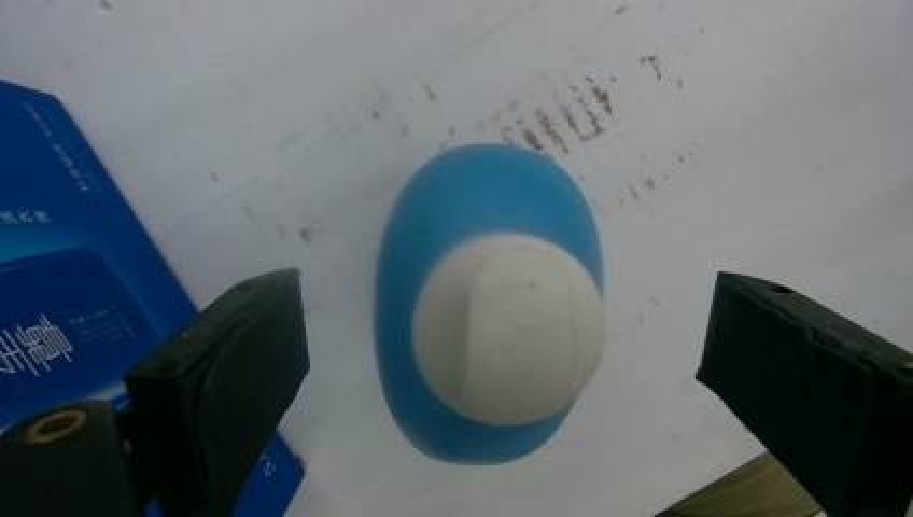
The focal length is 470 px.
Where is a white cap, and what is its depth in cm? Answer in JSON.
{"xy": [509, 319], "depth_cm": 7.1}
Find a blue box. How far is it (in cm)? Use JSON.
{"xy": [95, 304], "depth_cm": 19.4}
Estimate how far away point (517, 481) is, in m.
0.28
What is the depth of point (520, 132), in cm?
25.8
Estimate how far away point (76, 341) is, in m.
0.18
